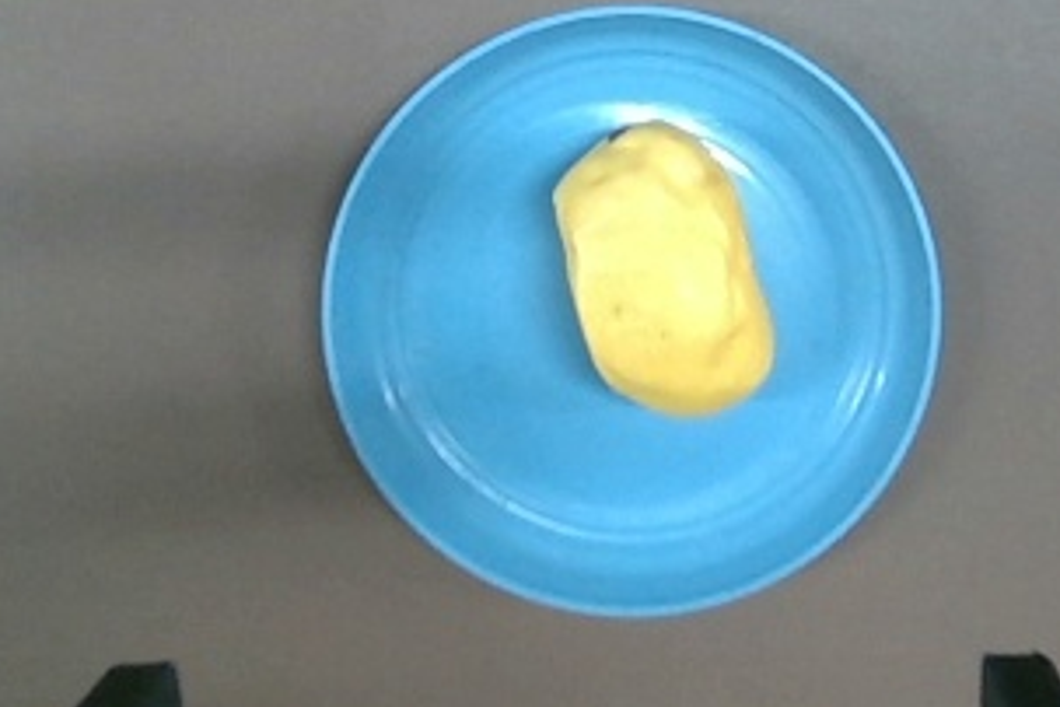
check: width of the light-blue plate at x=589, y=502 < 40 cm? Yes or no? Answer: yes
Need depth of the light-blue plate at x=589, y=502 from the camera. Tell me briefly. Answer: 45.4 cm.
